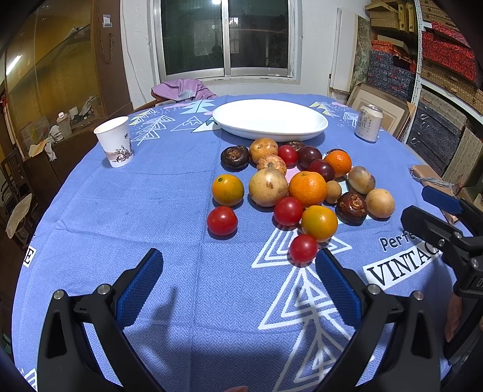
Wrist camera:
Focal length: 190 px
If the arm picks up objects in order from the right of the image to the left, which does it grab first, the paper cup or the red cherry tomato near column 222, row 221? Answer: the red cherry tomato
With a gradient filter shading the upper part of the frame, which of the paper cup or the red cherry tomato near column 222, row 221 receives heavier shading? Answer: the paper cup
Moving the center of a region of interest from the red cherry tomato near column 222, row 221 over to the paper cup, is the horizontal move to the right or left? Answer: left
